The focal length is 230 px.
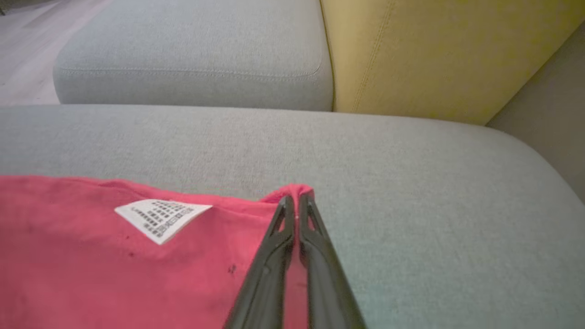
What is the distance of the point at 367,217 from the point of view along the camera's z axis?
0.214 m

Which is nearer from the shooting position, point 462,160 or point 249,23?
point 462,160

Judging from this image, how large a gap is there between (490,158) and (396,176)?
0.148 m

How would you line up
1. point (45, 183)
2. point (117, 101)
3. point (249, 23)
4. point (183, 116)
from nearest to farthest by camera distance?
point (45, 183), point (183, 116), point (117, 101), point (249, 23)

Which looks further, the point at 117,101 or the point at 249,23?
the point at 249,23

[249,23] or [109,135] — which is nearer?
[109,135]

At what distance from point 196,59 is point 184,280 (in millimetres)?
420

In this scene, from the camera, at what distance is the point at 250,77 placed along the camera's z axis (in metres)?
0.442

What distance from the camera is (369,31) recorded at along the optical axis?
0.331 metres

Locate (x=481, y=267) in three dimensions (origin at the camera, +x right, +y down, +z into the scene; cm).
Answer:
(16.7, 9.1, 19.4)

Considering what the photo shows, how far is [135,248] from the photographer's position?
15.9 cm

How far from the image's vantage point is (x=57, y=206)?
174 mm

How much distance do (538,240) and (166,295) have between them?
33.6 centimetres

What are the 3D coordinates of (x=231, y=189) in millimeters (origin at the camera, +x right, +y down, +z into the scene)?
(-59, 25, 223)

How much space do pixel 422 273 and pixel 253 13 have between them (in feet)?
2.076

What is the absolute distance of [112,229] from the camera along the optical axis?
16.7cm

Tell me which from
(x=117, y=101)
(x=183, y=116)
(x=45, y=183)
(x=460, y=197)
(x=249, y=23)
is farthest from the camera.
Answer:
(x=249, y=23)

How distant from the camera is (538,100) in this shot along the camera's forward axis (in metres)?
0.352

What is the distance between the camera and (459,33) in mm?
305

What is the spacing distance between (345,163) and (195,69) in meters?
0.354

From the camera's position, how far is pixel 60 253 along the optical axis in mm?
157

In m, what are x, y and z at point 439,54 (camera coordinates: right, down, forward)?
(0.218, -0.162, 0.330)

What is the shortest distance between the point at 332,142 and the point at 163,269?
20.6 cm
